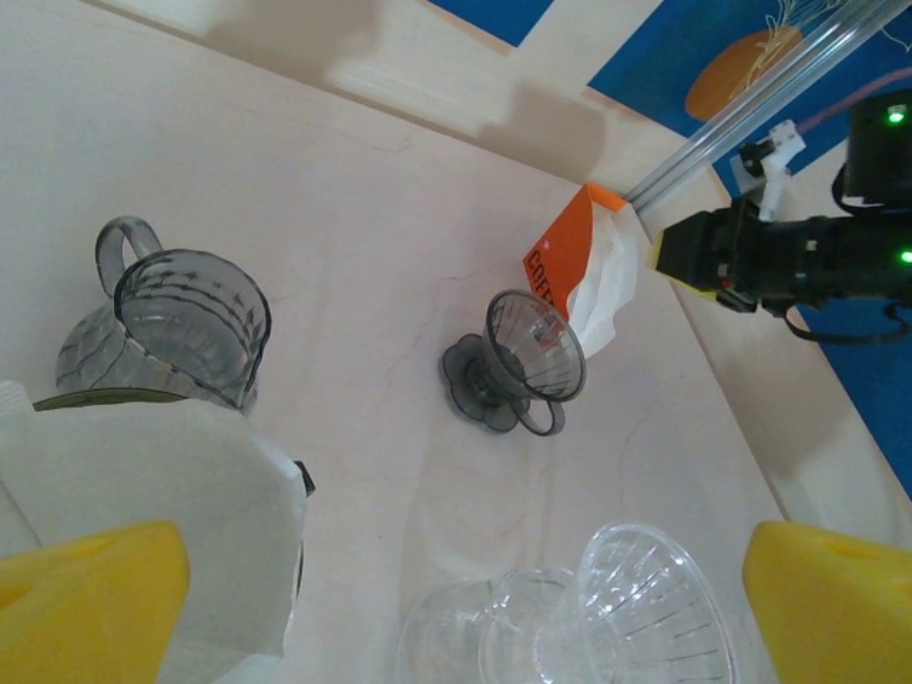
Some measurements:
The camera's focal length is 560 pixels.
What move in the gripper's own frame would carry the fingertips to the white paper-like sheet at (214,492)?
86 millimetres to the left, then 59 millimetres down, then 82 millimetres forward
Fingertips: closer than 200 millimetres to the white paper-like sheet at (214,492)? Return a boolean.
True
